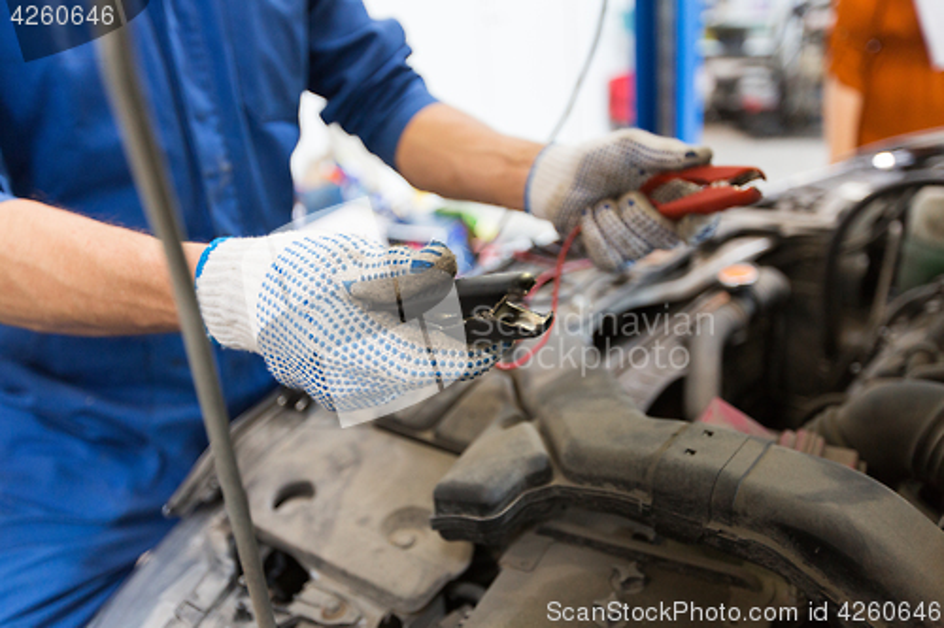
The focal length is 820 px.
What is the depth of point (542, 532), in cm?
61.7
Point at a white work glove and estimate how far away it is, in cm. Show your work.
Pixel: (333, 321)
Endpoints: (197, 272), (488, 366)
Apparent span = √((488 - 197)² + (366 - 272)²) = 306 px
Real span ≈ 19.0 cm
Depth = focal length × real span / apparent span = 820 × 19.0 / 306 = 50.9 cm
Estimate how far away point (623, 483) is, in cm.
56.3
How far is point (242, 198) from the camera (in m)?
0.74
